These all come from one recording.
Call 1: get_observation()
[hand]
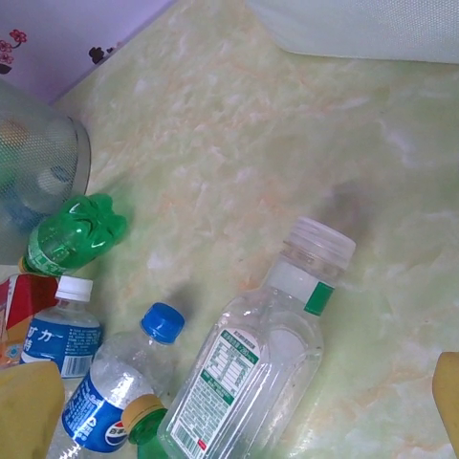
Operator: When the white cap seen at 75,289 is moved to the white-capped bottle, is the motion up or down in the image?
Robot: down
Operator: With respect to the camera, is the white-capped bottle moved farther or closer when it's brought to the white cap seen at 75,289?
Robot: farther
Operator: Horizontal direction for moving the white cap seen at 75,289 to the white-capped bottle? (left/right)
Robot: right
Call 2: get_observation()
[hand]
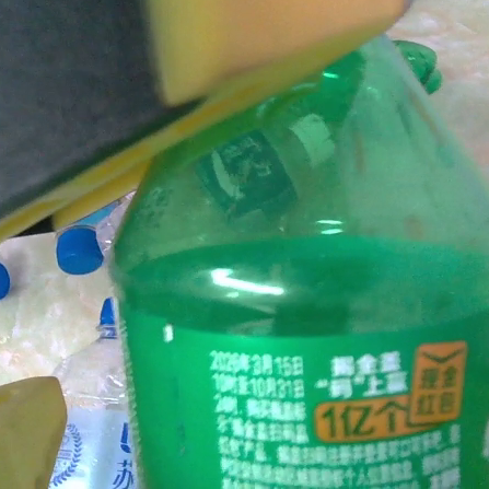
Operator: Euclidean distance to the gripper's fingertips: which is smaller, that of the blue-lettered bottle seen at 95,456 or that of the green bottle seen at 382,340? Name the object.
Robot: the green bottle
